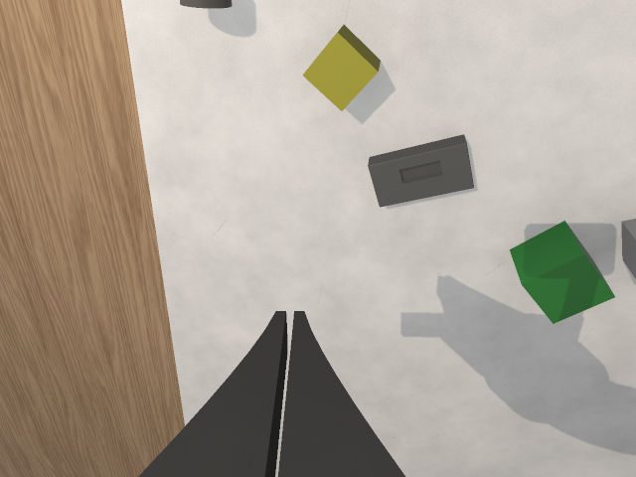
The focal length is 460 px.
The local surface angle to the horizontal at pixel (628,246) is 90°.
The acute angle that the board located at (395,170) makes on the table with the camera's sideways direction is 18°.
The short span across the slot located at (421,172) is 0.011 m.
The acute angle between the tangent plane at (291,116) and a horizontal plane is 0°.
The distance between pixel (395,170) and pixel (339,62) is 0.084 m.
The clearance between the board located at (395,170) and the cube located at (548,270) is 0.069 m.
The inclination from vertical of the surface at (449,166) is 90°.
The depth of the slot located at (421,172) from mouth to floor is 0.006 m.
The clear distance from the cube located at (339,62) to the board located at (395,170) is 0.046 m.
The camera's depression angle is 56°.
